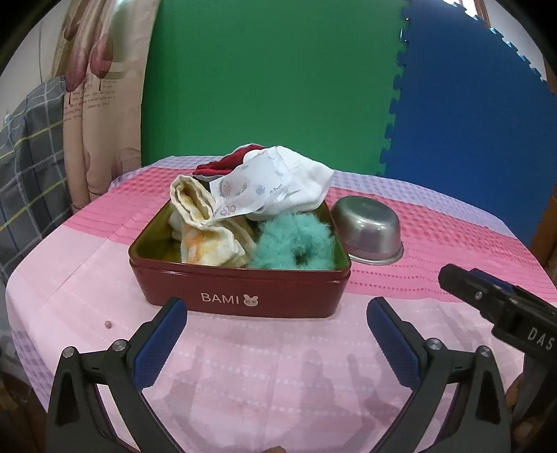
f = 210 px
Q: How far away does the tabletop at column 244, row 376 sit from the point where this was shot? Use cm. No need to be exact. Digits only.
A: 12
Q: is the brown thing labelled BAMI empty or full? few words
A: full, heaped above the rim
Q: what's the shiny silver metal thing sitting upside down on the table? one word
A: bowl
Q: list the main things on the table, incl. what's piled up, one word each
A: bin, bowl, cloths
